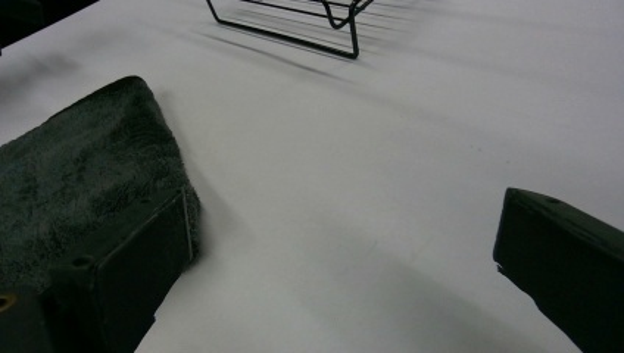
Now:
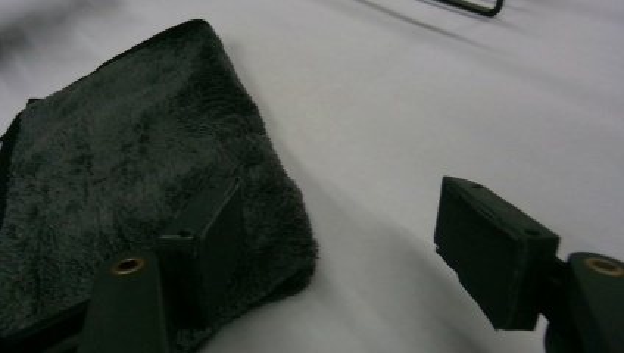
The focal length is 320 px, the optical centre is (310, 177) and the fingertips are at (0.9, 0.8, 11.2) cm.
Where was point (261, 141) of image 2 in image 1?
[170, 162]
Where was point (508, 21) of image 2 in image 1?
[365, 61]
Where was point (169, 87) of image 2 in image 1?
[105, 129]
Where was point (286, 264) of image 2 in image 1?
[188, 258]
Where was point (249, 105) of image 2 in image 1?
[167, 137]
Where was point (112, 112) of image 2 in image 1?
[57, 151]
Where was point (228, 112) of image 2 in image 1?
[149, 143]
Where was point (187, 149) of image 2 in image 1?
[114, 172]
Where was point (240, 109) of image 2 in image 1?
[159, 140]
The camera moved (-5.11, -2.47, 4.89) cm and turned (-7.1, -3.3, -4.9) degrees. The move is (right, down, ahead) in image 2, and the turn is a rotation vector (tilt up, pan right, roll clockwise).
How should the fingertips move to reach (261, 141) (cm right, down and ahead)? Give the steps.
In image 1: (170, 162)
Lens distortion: small
With the camera's turn undone = (170, 162) rotated by (7.1, 3.3, 4.9) degrees = (193, 112)
Parallax in x = 193 - 261 = -68 px
Pixels from centre = 193 - 310 = -117 px
Depth = (focal length * move right - pixels from centre * move ahead) / parallax = (320 * (-5.11) - (-117) * 4.89) / (-68) = (-1635.2 - (-572.13)) / (-68) = -1063.07 / (-68) = 15.6 cm
Right of the camera = (x - centre x) * depth / focal length = (261 - 310) * 15.6 / 320 = -2.4 cm
Down from the camera = (y - centre y) * depth / focal length = (141 - 177) * 15.6 / 320 = -1.8 cm
Offset = (right, down, depth) - fingertips = (-2.4, -1.8, 15.6) - (0.9, 0.8, 11.2) = (-3.3, -2.6, 4.4) cm
Between the fingers? no
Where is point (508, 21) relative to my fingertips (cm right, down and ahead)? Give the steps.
In image 1: (365, 61)
Lens distortion: small
With the camera's turn undone = (365, 61) rotated by (7.1, 3.3, 4.9) degrees = (400, 18)
Parallax in x = 400 - 508 = -108 px
Pixels from centre = 400 - 310 = 90 px
Depth = (focal length * move right - pixels from centre * move ahead) / parallax = (320 * (-5.11) - 90 * 4.89) / (-108) = (-1635.2 - 440.1) / (-108) = -2075.3 / (-108) = 19.2 cm
Right of the camera ≈ 12.0 cm
Down from the camera ≈ -9.5 cm
Offset = (right, down, depth) - fingertips = (12.0, -9.5, 19.2) - (0.9, 0.8, 11.2) = (11.1, -10.3, 8.0) cm
Between the fingers? no
